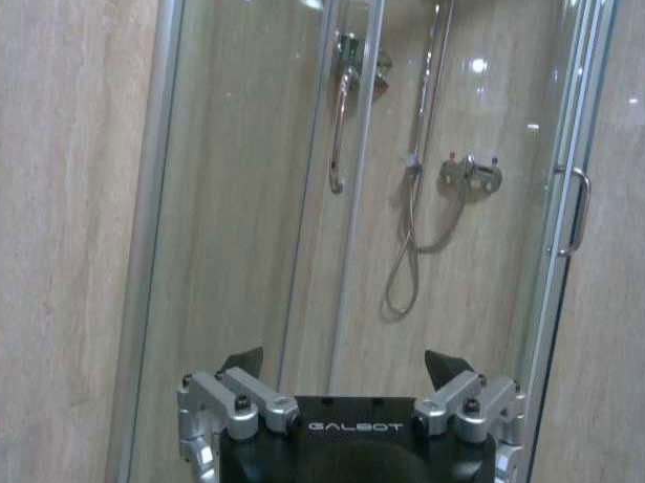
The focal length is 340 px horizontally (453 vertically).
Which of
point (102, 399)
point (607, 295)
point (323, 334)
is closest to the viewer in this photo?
point (323, 334)

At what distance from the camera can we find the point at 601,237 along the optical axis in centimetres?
110.1

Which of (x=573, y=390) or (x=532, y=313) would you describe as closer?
(x=532, y=313)

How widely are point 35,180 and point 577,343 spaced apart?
57.95 inches

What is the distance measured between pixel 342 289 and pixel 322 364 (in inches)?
4.45

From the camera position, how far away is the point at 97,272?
69.9cm

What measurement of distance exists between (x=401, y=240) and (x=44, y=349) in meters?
1.115

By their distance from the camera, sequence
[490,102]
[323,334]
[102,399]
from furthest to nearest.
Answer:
[490,102]
[102,399]
[323,334]

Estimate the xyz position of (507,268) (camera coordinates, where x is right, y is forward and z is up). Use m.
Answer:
(0.659, 1.210, -0.072)

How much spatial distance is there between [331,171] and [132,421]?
63.3cm

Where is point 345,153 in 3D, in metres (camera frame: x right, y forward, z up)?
(0.041, 0.614, 0.119)

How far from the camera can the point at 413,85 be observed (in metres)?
1.367

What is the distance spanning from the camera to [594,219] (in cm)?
107.7

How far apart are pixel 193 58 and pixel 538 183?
1.044 metres

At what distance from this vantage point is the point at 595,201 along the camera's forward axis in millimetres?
1094

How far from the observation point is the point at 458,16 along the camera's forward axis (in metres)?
1.307

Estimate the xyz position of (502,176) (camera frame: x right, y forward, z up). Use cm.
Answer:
(65.2, 122.8, 17.7)

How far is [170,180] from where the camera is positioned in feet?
2.539

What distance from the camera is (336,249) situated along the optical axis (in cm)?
62.7

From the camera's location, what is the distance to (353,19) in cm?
58.8

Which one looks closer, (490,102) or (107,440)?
(107,440)

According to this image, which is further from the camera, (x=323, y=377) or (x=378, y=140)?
(x=378, y=140)
